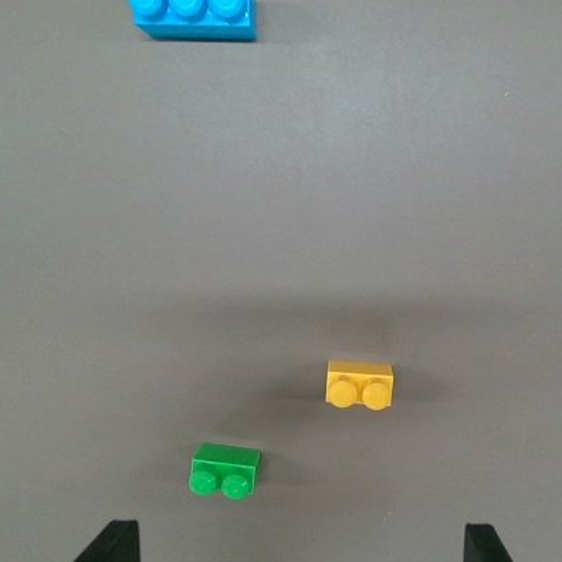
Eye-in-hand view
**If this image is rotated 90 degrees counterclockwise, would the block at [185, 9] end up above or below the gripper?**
Below

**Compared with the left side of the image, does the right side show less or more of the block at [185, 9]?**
Less

